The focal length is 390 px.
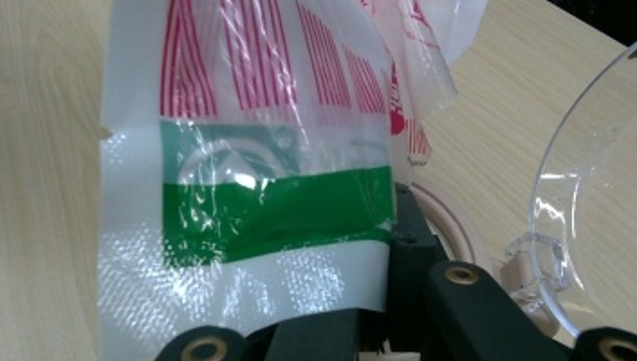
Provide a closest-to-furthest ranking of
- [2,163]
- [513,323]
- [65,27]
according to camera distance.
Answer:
[513,323] → [2,163] → [65,27]

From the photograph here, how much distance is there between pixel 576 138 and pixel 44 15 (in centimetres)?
41.8

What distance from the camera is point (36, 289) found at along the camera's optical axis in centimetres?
20.3

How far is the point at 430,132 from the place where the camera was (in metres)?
0.30

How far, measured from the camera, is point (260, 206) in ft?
0.25

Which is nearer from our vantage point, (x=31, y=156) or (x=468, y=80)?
(x=31, y=156)

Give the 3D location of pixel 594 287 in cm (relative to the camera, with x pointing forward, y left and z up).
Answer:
(22.6, -16.7, -6.5)

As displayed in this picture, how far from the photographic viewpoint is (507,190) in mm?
270

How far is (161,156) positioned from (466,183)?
23.6cm

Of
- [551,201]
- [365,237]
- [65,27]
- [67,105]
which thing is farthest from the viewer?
[65,27]

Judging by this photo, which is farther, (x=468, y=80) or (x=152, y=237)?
(x=468, y=80)

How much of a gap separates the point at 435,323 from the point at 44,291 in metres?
0.21

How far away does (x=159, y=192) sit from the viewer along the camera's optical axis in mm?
76

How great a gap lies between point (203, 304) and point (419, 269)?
0.04m

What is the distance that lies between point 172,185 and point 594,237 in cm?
27.7

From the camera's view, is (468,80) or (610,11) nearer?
(468,80)

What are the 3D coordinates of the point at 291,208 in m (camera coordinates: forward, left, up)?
(0.077, 0.005, -0.005)

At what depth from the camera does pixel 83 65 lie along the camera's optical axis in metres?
0.32

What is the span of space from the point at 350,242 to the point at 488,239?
19.5cm

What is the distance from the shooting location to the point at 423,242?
0.261 ft

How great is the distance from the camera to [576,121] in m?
0.11

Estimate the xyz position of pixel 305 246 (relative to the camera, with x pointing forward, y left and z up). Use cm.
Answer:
(7.6, 0.2, -1.3)

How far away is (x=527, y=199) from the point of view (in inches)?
10.47
